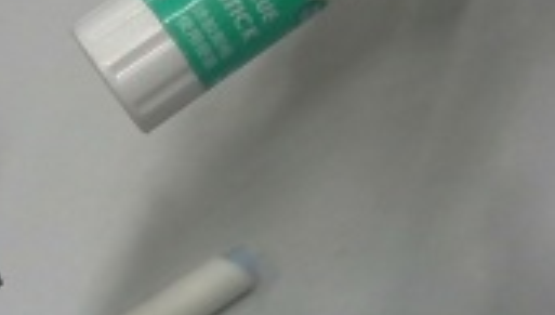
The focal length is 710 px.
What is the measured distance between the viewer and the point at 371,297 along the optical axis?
18.6 cm

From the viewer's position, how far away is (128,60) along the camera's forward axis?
123 millimetres

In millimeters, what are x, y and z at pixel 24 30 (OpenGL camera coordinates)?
(-102, 51, -276)

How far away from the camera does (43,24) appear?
0.275 metres

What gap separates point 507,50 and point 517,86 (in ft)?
0.043

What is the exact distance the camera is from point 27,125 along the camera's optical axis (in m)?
0.250

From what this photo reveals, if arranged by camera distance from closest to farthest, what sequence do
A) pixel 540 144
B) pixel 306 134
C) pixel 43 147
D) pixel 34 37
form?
pixel 540 144, pixel 306 134, pixel 43 147, pixel 34 37

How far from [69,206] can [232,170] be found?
0.182 feet

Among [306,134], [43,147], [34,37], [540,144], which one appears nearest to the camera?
[540,144]

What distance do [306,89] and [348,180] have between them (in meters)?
0.036

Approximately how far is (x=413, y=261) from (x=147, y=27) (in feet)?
0.331

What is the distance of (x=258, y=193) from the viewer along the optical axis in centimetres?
21.1

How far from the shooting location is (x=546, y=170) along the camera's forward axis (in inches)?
7.50

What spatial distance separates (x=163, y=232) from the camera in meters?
0.213

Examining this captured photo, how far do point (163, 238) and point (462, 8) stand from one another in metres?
0.117

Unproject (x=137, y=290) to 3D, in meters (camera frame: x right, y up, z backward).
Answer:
(-0.041, -0.038, -0.205)

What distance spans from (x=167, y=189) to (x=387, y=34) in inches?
3.39

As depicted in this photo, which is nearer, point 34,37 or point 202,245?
point 202,245

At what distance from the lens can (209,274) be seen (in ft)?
0.618

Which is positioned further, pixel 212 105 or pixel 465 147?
pixel 212 105

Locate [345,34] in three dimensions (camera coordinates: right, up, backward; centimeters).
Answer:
(2.2, 4.1, -23.1)

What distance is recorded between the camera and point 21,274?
21.9 cm

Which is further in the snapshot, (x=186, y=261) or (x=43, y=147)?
(x=43, y=147)
